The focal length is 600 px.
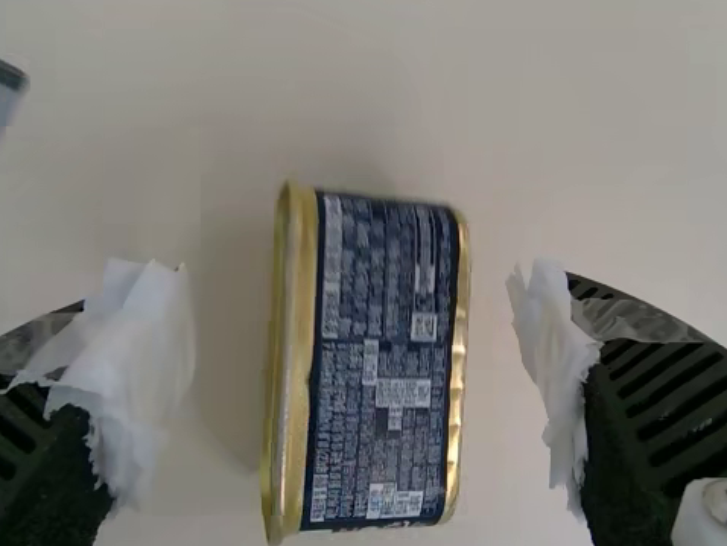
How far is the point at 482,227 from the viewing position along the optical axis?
20.7 cm

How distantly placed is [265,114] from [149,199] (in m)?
0.04

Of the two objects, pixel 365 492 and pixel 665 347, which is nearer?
pixel 665 347

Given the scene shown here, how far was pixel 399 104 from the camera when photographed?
20.0 cm

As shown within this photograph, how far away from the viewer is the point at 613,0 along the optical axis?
8.45 inches

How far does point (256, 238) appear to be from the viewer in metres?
0.19

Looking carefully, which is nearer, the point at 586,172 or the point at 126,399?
the point at 126,399

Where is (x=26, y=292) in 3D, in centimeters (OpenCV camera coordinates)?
(-9.8, 0.6, 17.8)

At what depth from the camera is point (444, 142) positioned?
204 millimetres

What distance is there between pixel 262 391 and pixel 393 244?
78 mm

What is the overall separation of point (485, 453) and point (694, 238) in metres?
0.12

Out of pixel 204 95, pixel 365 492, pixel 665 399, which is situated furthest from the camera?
pixel 204 95

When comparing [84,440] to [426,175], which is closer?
[84,440]

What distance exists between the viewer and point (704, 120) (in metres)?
0.23

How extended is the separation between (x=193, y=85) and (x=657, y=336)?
15.1 cm

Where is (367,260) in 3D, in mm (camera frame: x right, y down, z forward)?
(1, -3, 141)

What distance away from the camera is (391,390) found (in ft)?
0.47

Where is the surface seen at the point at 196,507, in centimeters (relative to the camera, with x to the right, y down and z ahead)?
(-5.3, 7.4, 18.9)

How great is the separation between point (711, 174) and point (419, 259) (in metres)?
0.15

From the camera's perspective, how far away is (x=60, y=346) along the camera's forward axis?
0.332 feet

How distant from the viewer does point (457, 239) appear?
14.7cm

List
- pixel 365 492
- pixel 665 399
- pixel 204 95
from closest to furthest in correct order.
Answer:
pixel 665 399, pixel 365 492, pixel 204 95

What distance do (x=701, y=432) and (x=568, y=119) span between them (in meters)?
0.16
